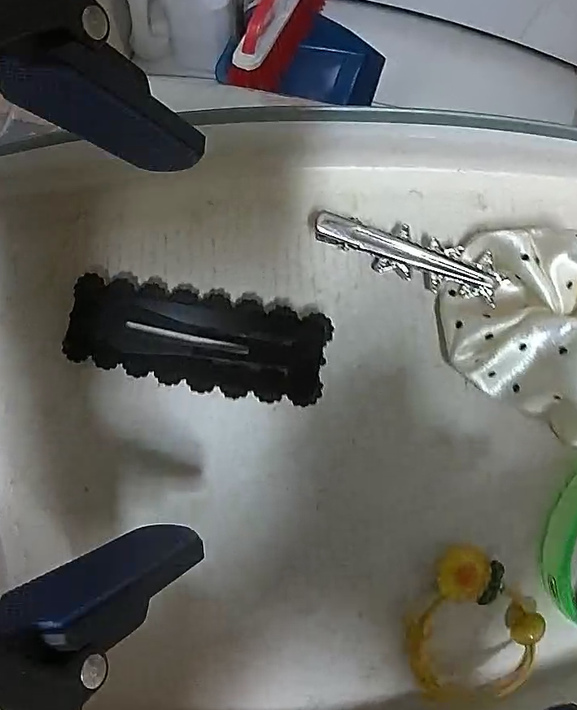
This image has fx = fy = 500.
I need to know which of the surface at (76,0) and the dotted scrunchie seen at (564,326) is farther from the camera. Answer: The dotted scrunchie seen at (564,326).
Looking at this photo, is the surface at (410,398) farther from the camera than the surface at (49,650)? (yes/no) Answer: Yes.
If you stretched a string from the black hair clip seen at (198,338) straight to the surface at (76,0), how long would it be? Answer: 10.2 cm.
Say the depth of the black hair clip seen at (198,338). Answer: 14.9 cm.
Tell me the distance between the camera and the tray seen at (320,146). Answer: 14.5 cm.
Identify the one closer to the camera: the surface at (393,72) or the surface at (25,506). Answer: The surface at (25,506).
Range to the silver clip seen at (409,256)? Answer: 15.0 cm.
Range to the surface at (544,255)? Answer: 13.5 cm.
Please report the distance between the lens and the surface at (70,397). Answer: 15.0 cm.
